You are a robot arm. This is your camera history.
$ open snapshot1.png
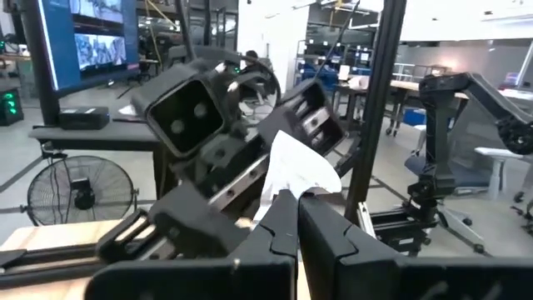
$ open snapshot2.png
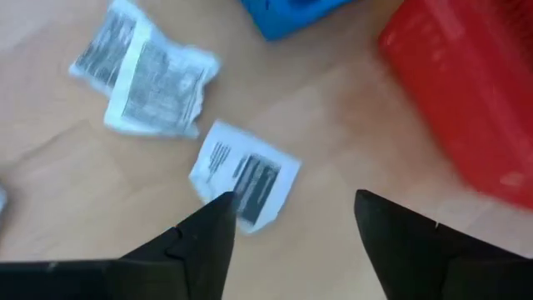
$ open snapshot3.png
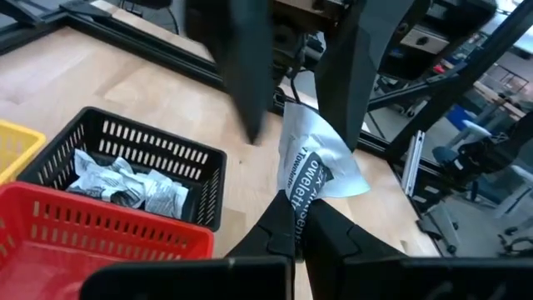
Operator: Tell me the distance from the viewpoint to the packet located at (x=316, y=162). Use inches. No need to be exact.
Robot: 4 in.
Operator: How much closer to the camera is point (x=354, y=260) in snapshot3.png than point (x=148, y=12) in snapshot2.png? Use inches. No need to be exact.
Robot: 4 in.
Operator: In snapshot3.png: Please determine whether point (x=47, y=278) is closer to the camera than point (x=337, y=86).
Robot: No.
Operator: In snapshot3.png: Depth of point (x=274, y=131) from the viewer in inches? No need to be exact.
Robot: 21 in.
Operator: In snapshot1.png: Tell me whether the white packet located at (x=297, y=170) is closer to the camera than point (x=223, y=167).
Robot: Yes.
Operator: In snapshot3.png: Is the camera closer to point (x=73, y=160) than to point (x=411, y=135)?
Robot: Yes.
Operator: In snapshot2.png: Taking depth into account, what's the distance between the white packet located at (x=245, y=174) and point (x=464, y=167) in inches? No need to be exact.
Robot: 5 in.
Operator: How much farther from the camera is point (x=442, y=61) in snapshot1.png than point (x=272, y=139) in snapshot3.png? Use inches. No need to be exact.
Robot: 169 in.
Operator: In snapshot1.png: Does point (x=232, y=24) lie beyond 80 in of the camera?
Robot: Yes.
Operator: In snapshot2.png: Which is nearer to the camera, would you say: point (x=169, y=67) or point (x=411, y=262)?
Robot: Point (x=411, y=262).
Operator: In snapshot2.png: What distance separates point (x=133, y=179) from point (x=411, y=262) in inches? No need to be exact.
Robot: 5 in.
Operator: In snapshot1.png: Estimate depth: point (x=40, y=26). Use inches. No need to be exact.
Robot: 26 in.
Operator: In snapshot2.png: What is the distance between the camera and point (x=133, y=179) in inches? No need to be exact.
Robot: 6 in.
